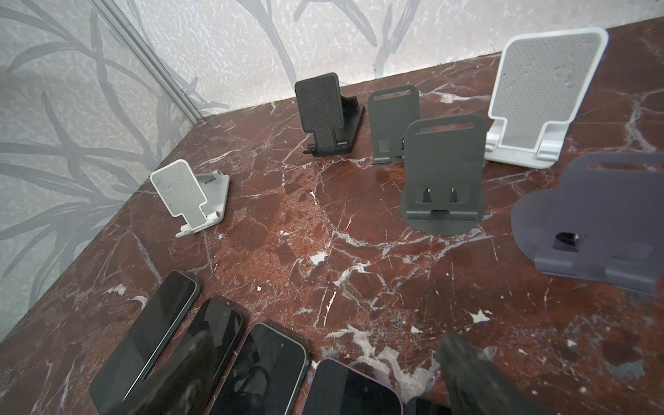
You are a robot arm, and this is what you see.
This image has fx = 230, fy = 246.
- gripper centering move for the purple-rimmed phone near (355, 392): Right by 2.6 cm, down by 10.8 cm
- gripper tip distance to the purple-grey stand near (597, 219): 18.5 cm
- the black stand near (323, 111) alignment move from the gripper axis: Right by 0.5 cm, up by 5.3 cm
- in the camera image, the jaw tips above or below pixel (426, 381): Above
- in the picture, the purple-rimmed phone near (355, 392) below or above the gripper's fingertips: Below
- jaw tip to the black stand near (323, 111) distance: 30.0 cm
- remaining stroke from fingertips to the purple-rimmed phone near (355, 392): 3.8 cm
